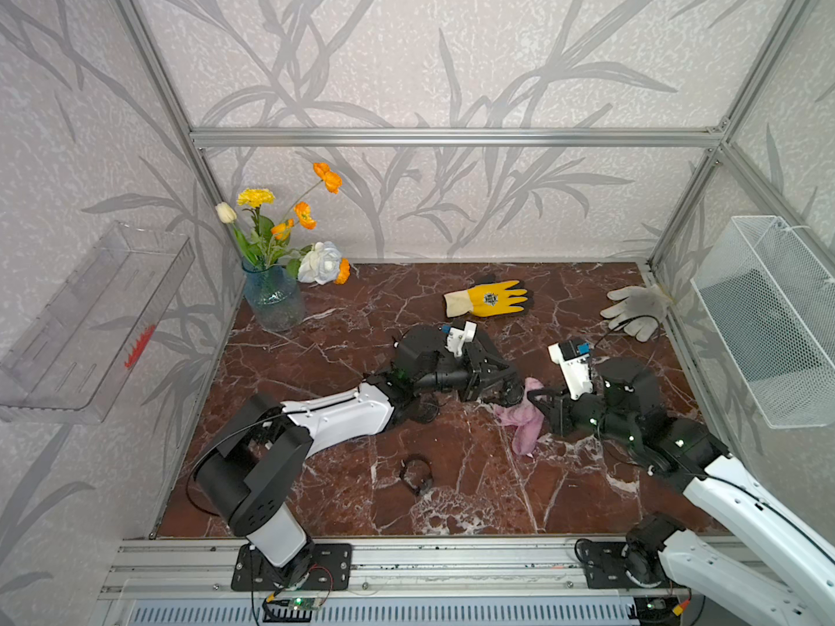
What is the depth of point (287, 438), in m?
0.459
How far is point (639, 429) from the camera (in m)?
0.564
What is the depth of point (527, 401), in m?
0.754
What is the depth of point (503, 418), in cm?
81.6
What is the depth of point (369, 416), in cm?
59.8
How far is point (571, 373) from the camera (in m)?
0.671
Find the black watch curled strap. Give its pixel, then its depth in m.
(416, 469), 0.863 m
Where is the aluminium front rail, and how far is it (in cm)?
(523, 566), 76.3 cm
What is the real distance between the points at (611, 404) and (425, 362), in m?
0.272
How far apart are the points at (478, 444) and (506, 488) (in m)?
0.100
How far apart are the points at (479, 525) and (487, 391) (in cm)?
26.1
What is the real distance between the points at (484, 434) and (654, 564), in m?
0.365
